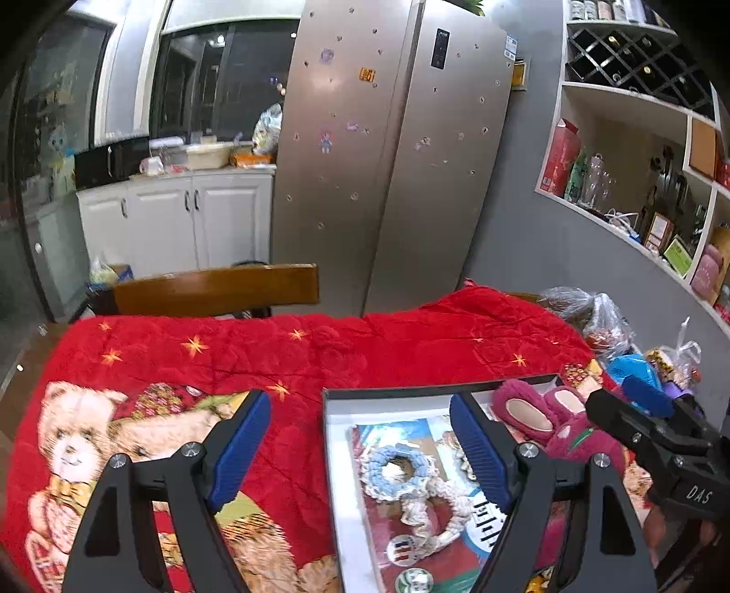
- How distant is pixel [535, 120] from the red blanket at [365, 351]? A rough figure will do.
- About 118 cm.
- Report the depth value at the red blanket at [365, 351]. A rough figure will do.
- About 34 cm.
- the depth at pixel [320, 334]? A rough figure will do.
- About 35 cm.
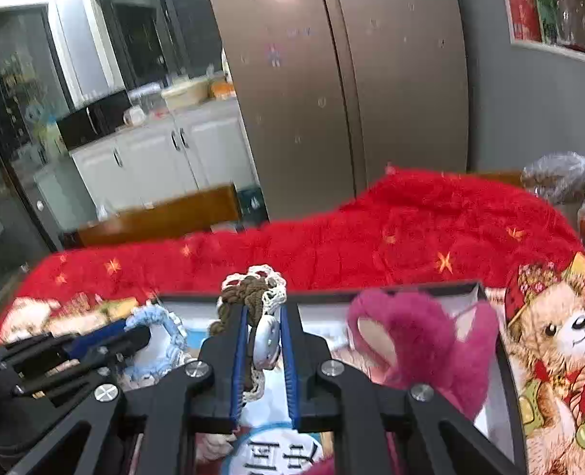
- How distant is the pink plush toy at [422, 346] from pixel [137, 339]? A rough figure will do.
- About 18 cm.
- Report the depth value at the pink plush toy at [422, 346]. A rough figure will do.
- About 11 cm.
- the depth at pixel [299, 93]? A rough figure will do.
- About 98 cm.
